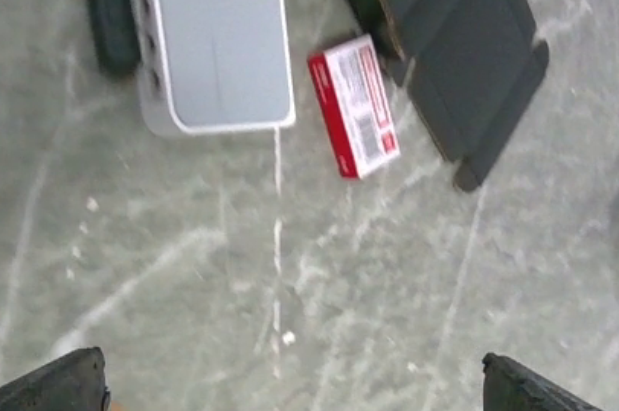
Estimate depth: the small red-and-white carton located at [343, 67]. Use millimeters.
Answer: 344mm
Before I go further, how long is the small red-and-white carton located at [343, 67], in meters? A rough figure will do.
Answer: 0.07m
